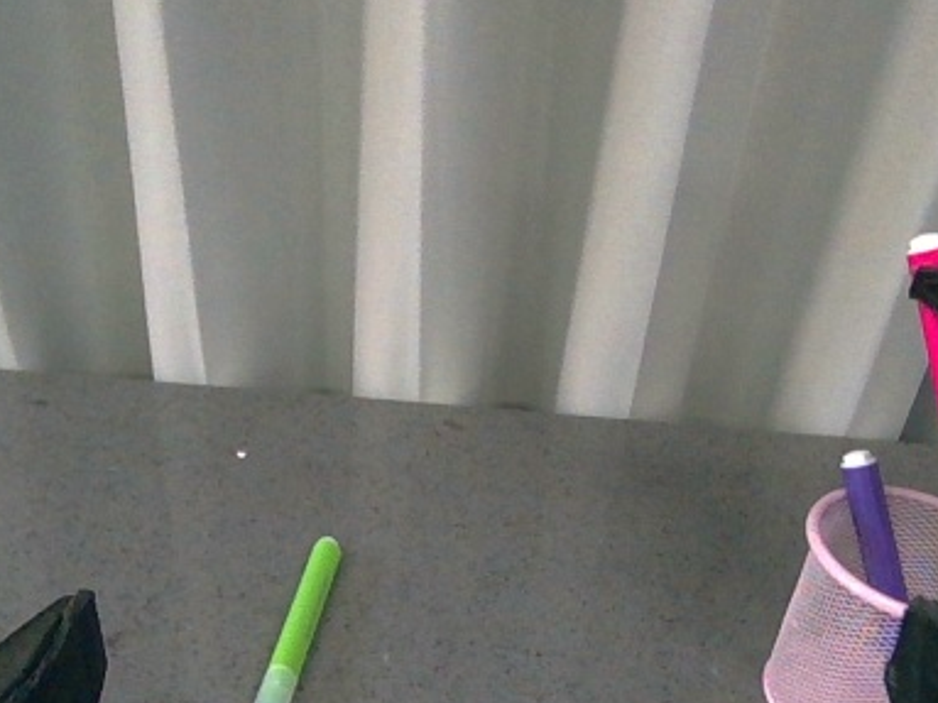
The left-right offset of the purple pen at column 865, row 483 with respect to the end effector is 19.6 centimetres to the right.
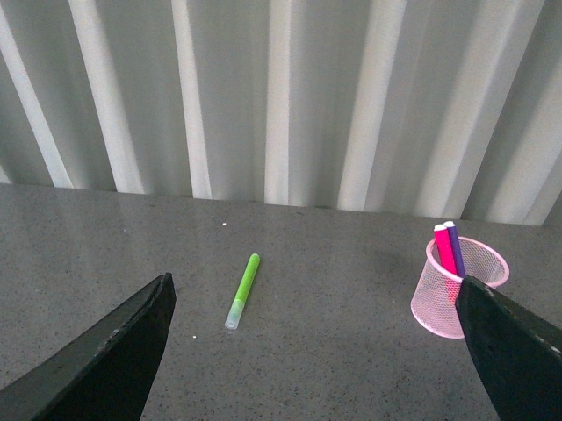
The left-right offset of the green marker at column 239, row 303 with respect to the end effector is 6.2 centimetres to the left.
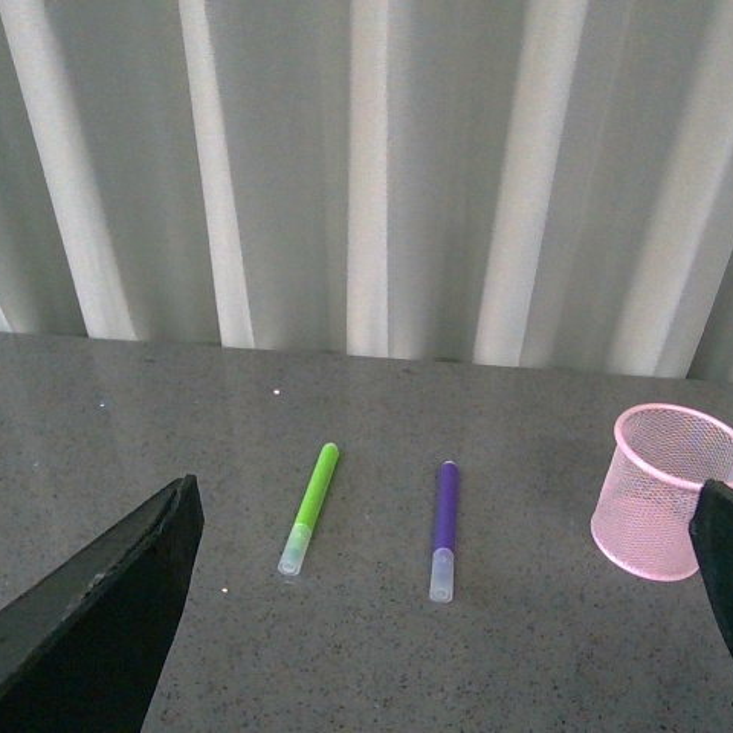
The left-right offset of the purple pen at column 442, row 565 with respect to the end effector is 3.1 centimetres to the right.
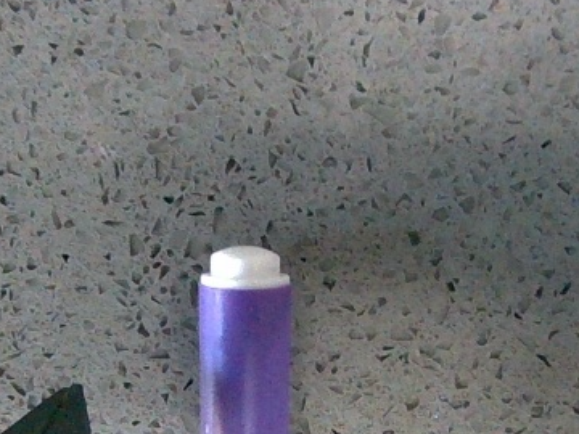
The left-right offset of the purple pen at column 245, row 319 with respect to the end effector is 1.4 centimetres to the left.
